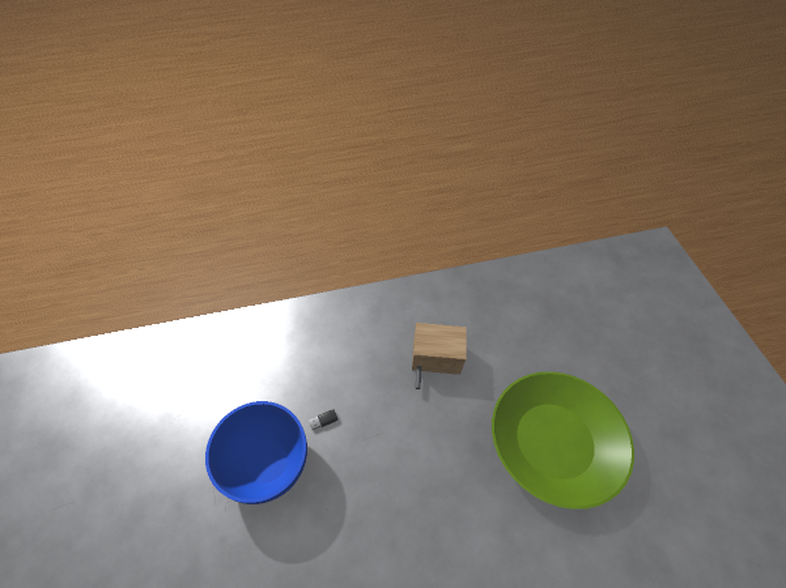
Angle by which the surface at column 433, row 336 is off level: 0 degrees
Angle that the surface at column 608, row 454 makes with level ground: 34 degrees
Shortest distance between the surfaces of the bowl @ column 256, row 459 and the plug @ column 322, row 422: 22 millimeters
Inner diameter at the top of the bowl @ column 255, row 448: 100 millimeters
